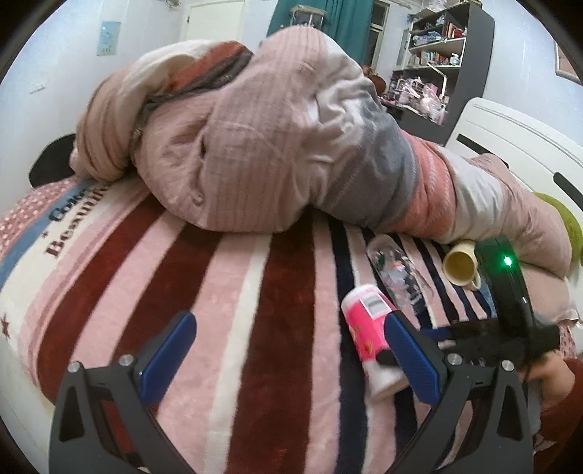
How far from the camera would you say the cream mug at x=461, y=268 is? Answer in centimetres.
38.7 cm
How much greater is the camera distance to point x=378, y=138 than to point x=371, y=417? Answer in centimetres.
10.2 cm
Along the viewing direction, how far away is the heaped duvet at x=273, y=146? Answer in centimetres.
25.2 cm
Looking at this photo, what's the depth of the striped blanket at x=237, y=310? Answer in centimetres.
25.9 cm
